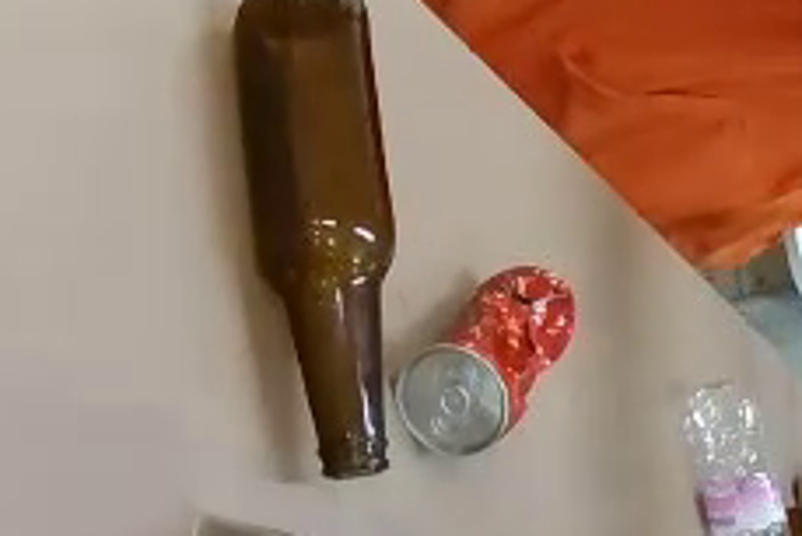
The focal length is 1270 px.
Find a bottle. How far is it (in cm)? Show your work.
Location: (320, 197)
Edges: (257, 237), (389, 219)
Size in pixels = √((389 - 257)² + (237 - 219)²) = 133 px
Physical size ≈ 5.1 cm
Distance = focal length × physical size / size in pixels = 1270 × 5.1 / 133 = 48.7 cm
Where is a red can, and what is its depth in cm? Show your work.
Location: (467, 387)
Edges: (453, 325), (528, 394)
Size in pixels = √((528 - 453)² + (394 - 325)²) = 102 px
Physical size ≈ 4.6 cm
Distance = focal length × physical size / size in pixels = 1270 × 4.6 / 102 = 57.3 cm
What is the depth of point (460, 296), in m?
0.622
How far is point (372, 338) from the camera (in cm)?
47.9
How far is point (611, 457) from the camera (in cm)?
75.0
